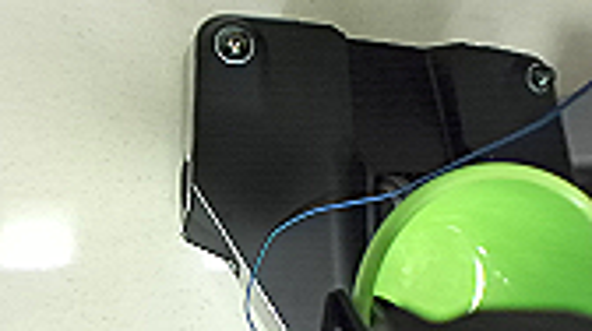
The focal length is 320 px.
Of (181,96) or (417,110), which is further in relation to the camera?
(181,96)

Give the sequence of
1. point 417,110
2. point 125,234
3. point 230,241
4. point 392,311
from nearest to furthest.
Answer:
point 392,311
point 230,241
point 417,110
point 125,234

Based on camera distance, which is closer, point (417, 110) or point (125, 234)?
point (417, 110)

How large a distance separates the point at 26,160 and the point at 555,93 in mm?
1023

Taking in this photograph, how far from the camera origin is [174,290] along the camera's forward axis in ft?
2.223

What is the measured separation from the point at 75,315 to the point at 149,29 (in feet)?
2.016

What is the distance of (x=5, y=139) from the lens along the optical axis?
63.3 centimetres

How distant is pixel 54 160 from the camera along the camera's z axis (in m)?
0.648

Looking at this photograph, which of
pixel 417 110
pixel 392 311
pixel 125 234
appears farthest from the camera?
pixel 125 234

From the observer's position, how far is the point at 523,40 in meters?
0.971

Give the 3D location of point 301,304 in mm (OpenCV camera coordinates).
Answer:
(7, 169, 388)

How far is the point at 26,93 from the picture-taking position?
64.7cm

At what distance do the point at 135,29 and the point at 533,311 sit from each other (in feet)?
2.644

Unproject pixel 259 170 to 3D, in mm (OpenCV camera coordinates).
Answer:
(-48, 7, 414)

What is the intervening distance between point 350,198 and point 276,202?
96mm

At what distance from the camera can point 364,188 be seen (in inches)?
15.66

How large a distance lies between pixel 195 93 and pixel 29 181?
0.472 meters

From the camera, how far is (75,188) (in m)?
0.652

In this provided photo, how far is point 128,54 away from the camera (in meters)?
0.691

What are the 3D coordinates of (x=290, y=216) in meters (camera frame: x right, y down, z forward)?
(-0.007, 0.065, 0.407)

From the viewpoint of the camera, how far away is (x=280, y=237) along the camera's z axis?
398 mm

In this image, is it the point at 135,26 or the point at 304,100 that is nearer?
the point at 304,100

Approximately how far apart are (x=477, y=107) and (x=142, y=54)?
67.4 cm
